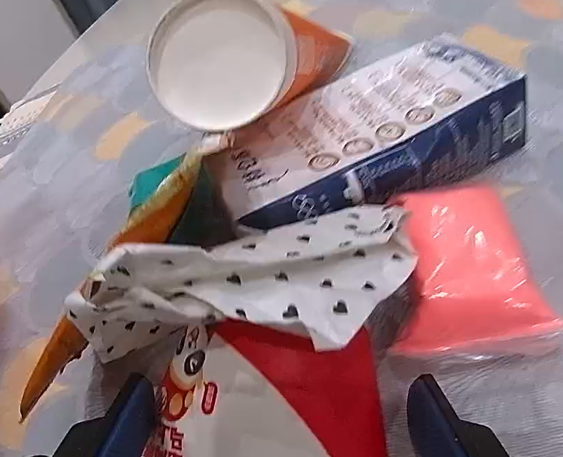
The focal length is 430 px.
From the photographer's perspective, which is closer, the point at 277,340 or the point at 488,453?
the point at 488,453

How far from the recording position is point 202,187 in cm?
15.1

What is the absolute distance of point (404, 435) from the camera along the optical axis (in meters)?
0.112

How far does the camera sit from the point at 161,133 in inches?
11.04

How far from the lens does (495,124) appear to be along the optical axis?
0.154 metres

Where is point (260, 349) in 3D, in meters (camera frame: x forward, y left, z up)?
(0.097, 0.005, -0.028)

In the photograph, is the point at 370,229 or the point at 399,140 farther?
the point at 399,140

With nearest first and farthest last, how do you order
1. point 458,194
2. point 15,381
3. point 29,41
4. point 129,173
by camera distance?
point 458,194, point 15,381, point 129,173, point 29,41

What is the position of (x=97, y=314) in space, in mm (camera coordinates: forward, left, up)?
(109, 50, -22)

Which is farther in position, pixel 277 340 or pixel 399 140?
pixel 399 140

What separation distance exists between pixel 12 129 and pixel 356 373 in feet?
1.755

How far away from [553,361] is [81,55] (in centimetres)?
69.6

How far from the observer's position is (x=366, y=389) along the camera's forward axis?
0.317 feet

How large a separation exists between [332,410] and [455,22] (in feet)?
0.932

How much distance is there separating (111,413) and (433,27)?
300 millimetres

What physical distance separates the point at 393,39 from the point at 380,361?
8.98 inches

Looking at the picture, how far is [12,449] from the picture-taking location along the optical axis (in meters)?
0.148

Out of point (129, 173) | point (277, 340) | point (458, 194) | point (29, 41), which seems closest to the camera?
point (277, 340)

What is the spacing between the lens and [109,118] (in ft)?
1.084

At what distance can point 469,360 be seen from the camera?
0.395 ft

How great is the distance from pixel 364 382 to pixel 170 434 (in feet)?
0.169

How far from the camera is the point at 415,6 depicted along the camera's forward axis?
0.303 metres

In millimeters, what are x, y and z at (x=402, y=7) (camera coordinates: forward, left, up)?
(308, -95, 180)
